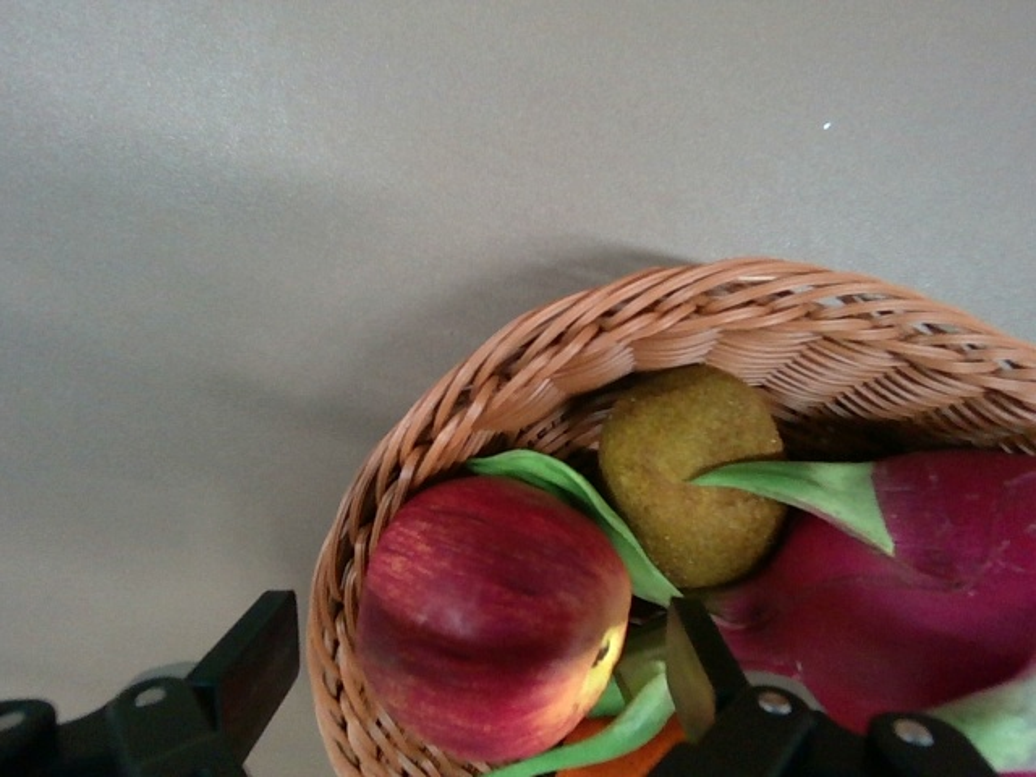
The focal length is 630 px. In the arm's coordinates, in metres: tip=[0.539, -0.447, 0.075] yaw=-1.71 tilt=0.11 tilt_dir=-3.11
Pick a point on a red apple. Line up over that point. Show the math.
Red apple: at (484, 615)
Spot straight below the gripper: (483, 632)
Offset right in the picture ≈ 0.001 m
Offset up in the picture ≈ 0.015 m
Picture right, in the arm's axes = (cos(yaw), sin(yaw)) = (cos(-1.71), sin(-1.71)) = (-0.139, -0.990)
Picture up, in the arm's axes = (-sin(yaw), cos(yaw)) = (0.990, -0.139)
Move = offset right · picture right + offset up · picture up = 0.001 · (-0.139, -0.990) + 0.015 · (0.990, -0.139) = (0.015, -0.003) m
Target = tip + move = (0.539, -0.447) + (0.015, -0.003) = (0.554, -0.450) m
Length of the move = √(0.015² + (-0.003)²) = 0.015 m
Lined up before moving (within 0.02 m)? 0.015 < 0.02, so yes
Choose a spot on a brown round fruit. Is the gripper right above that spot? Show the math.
Brown round fruit: at (692, 471)
Spot straight below the gripper: (483, 632)
Offset right in the picture ≈ 0.059 m
Offset up in the picture ≈ 0.036 m
Picture right, in the arm's axes = (cos(yaw), sin(yaw)) = (cos(-1.71), sin(-1.71)) = (-0.139, -0.990)
Picture up, in the arm's axes = (-sin(yaw), cos(yaw)) = (0.990, -0.139)
Move = offset right · picture right + offset up · picture up = 0.059 · (-0.139, -0.990) + 0.036 · (0.990, -0.139) = (0.027, -0.063) m
Target = tip + move = (0.539, -0.447) + (0.027, -0.063) = (0.566, -0.510) m
Length of the move = √(0.027² + (-0.063)²) = 0.069 m
Lined up (within 0.02 m)? 0.069 ≥ 0.02, so no
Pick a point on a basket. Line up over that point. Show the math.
Basket: at (533, 350)
Spot straight below the gripper: (483, 632)
Offset right in the picture ≈ 0.014 m
Offset up in the picture ≈ 0.073 m
Picture right, in the arm's axes = (cos(yaw), sin(yaw)) = (cos(-1.71), sin(-1.71)) = (-0.139, -0.990)
Picture up, in the arm's axes = (-sin(yaw), cos(yaw)) = (0.990, -0.139)
Move = offset right · picture right + offset up · picture up = 0.014 · (-0.139, -0.990) + 0.073 · (0.990, -0.139) = (0.070, -0.024) m
Target = tip + move = (0.539, -0.447) + (0.070, -0.024) = (0.609, -0.471) m
Length of the move = √(0.070² + (-0.024)²) = 0.074 m
Lined up before moving (within 0.02 m)? 0.074 ≥ 0.02, so no
